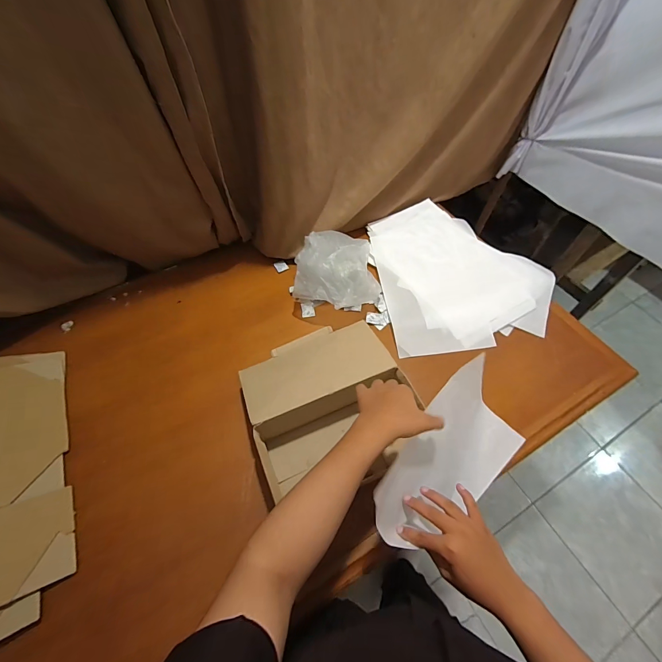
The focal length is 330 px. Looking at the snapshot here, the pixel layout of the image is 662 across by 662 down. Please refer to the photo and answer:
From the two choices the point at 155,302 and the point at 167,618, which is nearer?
the point at 167,618

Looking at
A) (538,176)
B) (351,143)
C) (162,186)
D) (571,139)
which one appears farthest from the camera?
(538,176)

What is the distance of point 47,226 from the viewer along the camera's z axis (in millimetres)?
644

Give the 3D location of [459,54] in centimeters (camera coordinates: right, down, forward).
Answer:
(26.4, -56.7, 67.2)

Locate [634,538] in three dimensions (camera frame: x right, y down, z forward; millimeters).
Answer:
(1076, 737, 1163)

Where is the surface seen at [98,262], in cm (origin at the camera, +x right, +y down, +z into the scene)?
(-54.4, -16.1, 76.9)

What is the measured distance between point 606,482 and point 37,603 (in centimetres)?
166.6

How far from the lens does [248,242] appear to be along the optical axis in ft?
2.817

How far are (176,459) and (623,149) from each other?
1313mm

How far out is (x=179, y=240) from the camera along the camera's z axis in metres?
0.754

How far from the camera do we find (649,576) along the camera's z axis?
111.1 cm

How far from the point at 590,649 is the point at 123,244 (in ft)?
5.574

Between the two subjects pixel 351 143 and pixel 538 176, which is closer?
pixel 351 143

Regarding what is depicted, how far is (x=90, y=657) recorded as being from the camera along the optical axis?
1.479ft

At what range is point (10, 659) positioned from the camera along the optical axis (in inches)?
17.43

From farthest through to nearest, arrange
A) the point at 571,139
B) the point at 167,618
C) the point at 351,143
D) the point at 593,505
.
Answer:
the point at 593,505, the point at 571,139, the point at 351,143, the point at 167,618

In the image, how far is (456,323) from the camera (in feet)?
2.391

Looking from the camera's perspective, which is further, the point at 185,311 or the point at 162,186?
the point at 185,311

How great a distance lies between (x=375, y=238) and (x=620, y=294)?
5.329ft

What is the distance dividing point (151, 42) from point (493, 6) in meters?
0.635

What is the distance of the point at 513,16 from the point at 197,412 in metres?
1.023

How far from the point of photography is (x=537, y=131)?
37.33 inches

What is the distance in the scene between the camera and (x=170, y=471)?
59.3cm
